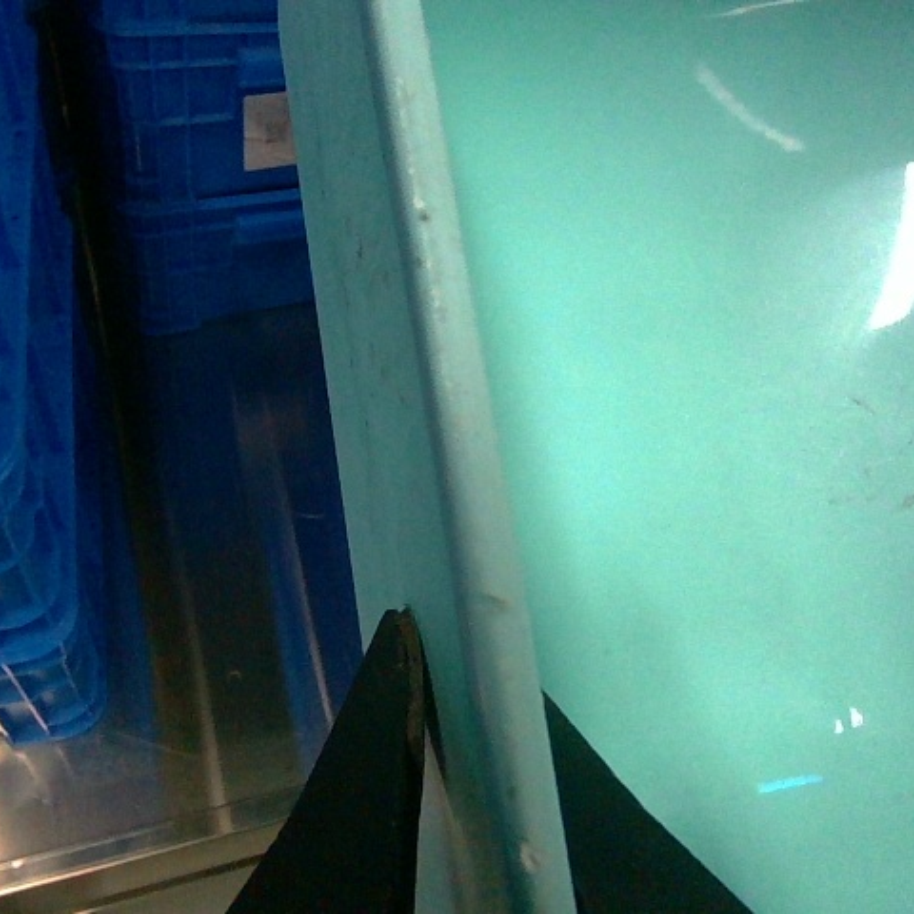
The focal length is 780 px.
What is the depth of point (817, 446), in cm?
16.6
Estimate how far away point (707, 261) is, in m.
0.167
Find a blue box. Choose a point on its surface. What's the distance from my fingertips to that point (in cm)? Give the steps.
Where the fingertips would meet: at (422, 651), depth ≈ 10.0 cm
Blue box: at (231, 256), depth ≈ 69.8 cm
Ahead = object depth − fingertip depth = 69.8 − 10.0 = 59.8 cm
Right of the fingertips ≈ -12.0 cm
Down from the fingertips ≈ -22.2 cm
Distance = √(ahead² + right² + down²) = √(59.8² + (-12.0)² + (-22.2)²) = 64.9 cm
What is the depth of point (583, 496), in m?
0.155
